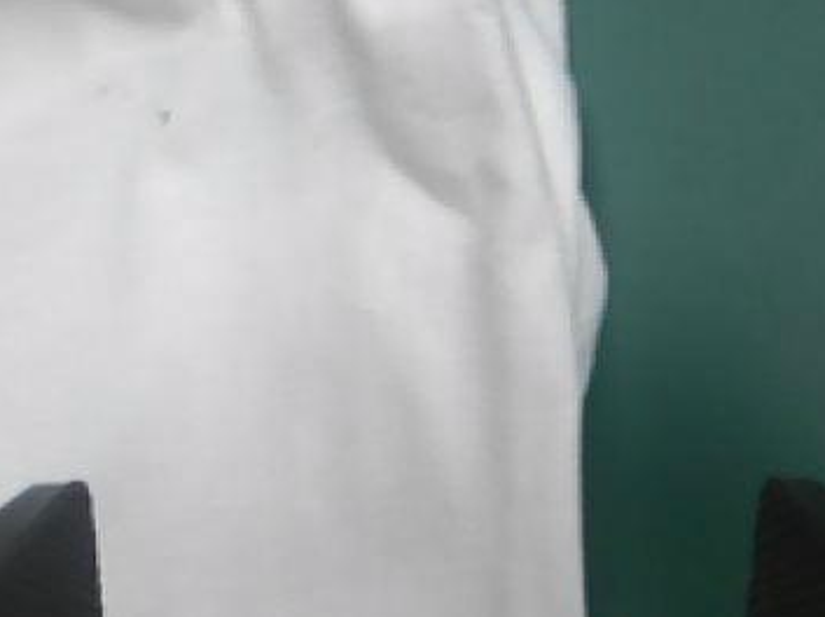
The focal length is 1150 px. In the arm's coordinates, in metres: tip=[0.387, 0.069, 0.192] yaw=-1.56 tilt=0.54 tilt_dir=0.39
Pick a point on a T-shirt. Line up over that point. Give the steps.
T-shirt: pixel (129, 220)
Where the gripper would land: (528, 497)
Gap right in the picture ≈ -0.085 m
Gap up in the picture ≈ 0.056 m
Picture right, in the arm's axes = (cos(yaw), sin(yaw)) = (cos(-1.56), sin(-1.56)) = (0.011, -1.000)
Picture up, in the arm's axes = (-sin(yaw), cos(yaw)) = (1.000, 0.011)
Move = gap right × picture right + gap up × picture up = -0.085 × (0.011, -1.000) + 0.056 × (1.000, 0.011) = (0.055, 0.086) m
New position = tip + move = (0.387, 0.069) + (0.055, 0.086) = (0.442, 0.155) m
Distance to move = √(0.055² + 0.086²) = 0.102 m
Lined up before the move (within 0.02 m)? 0.102 ≥ 0.02, so no
